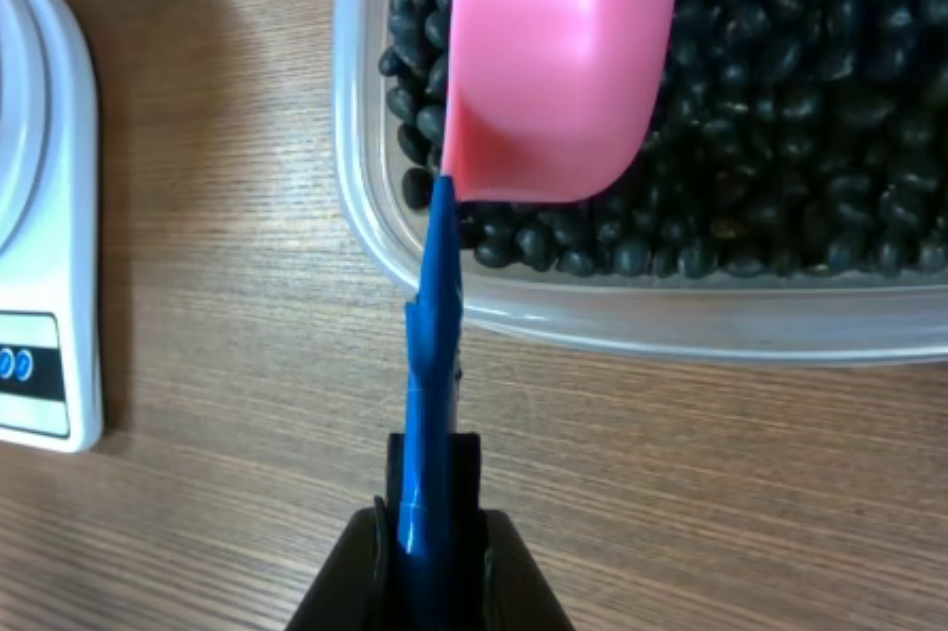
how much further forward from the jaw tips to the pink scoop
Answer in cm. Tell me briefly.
Something like 5.1 centimetres.
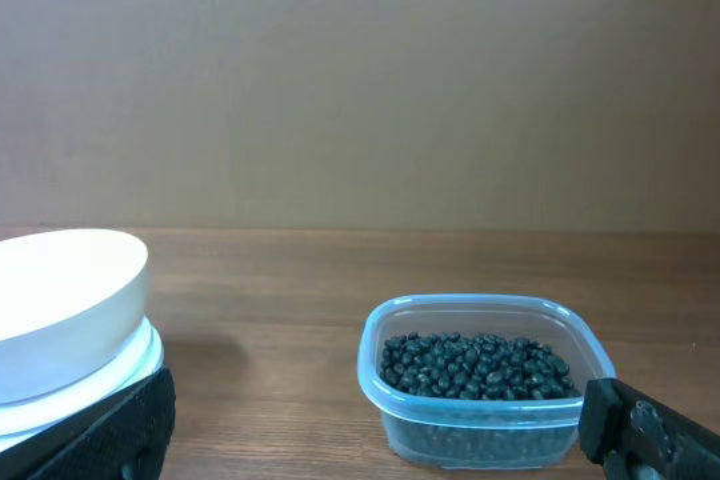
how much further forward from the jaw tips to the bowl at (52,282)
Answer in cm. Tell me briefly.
Something like 25.8 centimetres.
